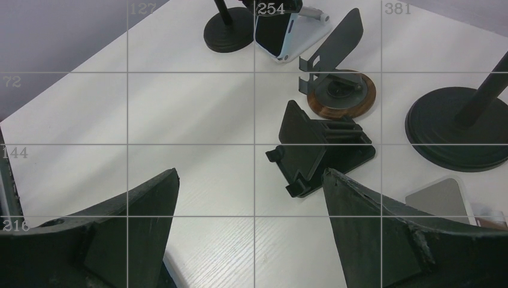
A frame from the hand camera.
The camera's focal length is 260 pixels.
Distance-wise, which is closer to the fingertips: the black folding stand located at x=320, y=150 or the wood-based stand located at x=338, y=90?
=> The black folding stand.
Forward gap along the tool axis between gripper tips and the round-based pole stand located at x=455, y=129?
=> 12.2 cm.
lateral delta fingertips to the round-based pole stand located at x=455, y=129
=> 23.9 cm to the right.
